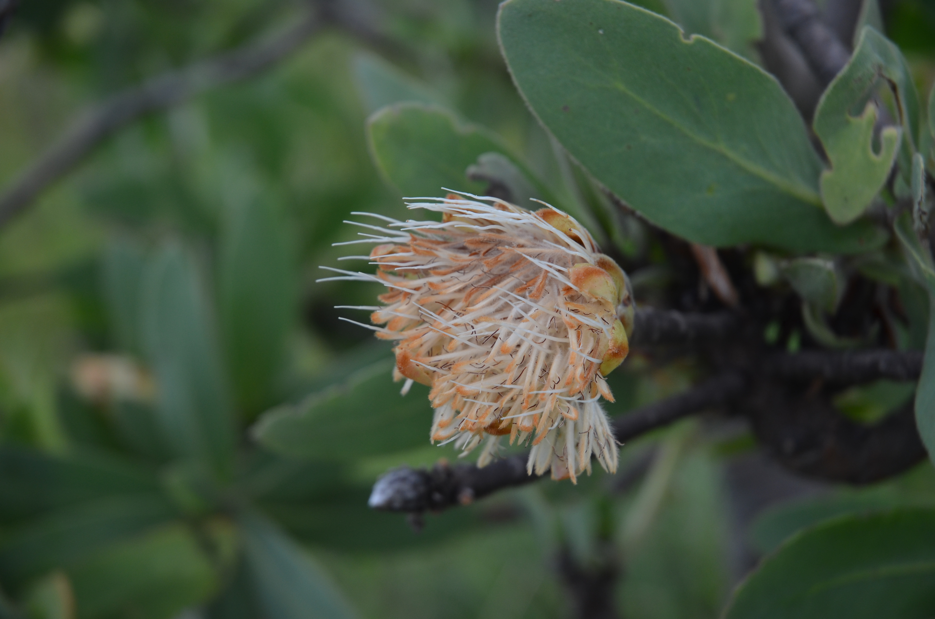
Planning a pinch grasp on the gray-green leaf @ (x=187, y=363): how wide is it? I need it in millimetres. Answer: 18 mm
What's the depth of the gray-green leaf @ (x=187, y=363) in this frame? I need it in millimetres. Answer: 292 mm
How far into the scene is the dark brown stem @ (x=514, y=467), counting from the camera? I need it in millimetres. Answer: 160 mm
